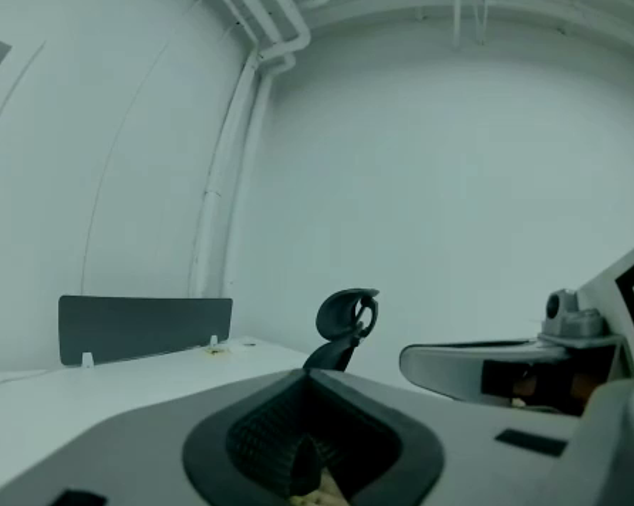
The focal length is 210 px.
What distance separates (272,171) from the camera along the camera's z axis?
146.0 cm

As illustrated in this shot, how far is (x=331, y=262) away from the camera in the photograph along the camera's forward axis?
120.4cm

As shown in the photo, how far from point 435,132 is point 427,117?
130 millimetres

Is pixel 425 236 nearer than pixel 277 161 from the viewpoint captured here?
Yes

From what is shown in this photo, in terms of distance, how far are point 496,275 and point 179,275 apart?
157.7cm

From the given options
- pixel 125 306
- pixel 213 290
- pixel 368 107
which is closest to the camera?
pixel 125 306

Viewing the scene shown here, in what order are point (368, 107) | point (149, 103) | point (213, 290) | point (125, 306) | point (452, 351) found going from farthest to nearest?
point (368, 107)
point (213, 290)
point (149, 103)
point (125, 306)
point (452, 351)

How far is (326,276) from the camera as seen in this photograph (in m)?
1.20

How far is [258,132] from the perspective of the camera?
4.394 ft

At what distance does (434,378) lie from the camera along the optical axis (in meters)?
0.12

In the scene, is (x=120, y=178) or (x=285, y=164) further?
(x=285, y=164)

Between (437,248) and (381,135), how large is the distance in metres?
0.75

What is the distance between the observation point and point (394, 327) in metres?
1.04

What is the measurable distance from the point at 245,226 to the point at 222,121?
0.69m

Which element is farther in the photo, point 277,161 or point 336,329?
point 277,161

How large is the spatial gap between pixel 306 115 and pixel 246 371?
166.4cm

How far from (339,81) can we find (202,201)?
1.34m

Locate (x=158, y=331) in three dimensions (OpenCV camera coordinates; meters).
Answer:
(-0.650, 0.319, 0.723)

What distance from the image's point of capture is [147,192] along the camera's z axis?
0.77 metres

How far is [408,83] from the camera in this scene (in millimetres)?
1206

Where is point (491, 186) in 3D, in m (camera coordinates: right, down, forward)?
(0.932, -0.364, 0.961)

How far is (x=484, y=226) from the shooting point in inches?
37.50

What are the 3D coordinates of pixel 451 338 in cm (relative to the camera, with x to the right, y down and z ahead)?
(67.3, 42.0, 92.9)
